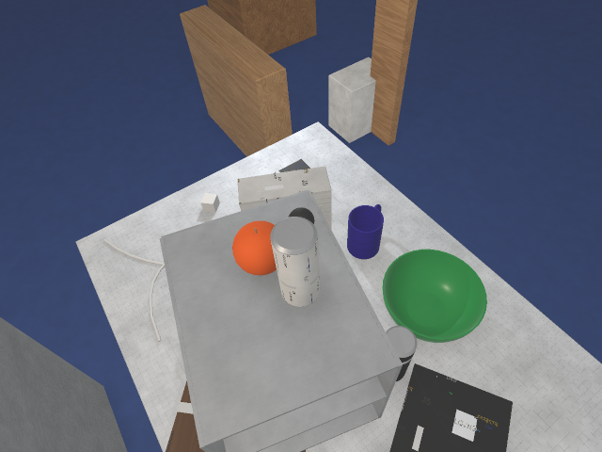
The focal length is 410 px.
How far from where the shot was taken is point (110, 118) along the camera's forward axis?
2.438 metres

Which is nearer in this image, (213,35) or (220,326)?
(220,326)

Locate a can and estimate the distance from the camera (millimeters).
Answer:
(296, 260), 451 millimeters

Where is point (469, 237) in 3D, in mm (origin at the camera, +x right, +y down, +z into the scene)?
(731, 51, 1767)

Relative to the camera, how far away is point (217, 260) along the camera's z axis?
600 mm

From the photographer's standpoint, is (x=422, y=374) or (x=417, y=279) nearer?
(x=422, y=374)

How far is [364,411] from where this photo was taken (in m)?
0.709

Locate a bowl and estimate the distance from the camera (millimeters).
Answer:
[434, 295], 838 millimeters

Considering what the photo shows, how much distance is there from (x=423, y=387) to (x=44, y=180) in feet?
7.149

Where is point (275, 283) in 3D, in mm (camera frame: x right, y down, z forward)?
(-36, 81, 570)

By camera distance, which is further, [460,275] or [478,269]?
[478,269]

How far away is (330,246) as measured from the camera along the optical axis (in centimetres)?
60.3

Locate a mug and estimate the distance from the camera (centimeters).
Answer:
(365,222), 91.3 centimeters

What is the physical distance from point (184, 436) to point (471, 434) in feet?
1.588

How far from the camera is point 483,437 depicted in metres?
0.668

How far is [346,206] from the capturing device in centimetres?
100.0

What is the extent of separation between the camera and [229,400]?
1.572 feet

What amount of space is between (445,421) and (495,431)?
0.079 meters

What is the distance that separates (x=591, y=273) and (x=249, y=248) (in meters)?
1.652

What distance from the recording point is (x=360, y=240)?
85.2 centimetres

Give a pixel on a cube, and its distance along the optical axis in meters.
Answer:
(210, 202), 0.991 meters
